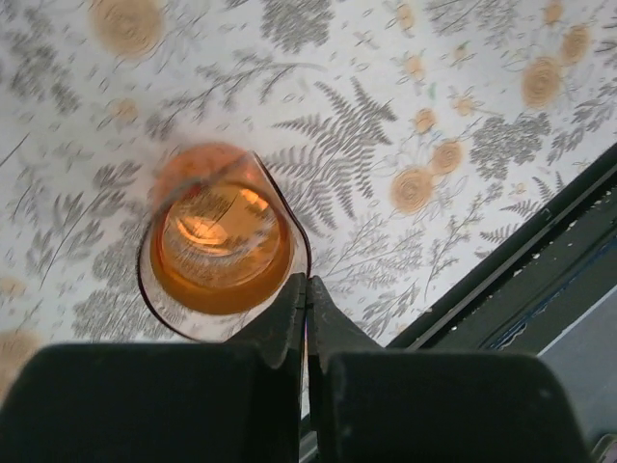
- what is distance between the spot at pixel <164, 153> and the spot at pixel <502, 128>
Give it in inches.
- 11.0 inches.
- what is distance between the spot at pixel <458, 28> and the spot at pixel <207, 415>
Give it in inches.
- 13.1 inches.
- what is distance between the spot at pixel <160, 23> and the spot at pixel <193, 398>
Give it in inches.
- 10.3 inches.
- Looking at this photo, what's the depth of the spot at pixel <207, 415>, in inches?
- 1.2 inches.
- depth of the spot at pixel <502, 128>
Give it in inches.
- 12.8 inches.
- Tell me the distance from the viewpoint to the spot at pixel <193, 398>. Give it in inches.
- 1.2 inches.
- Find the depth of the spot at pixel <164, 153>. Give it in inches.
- 10.1 inches.
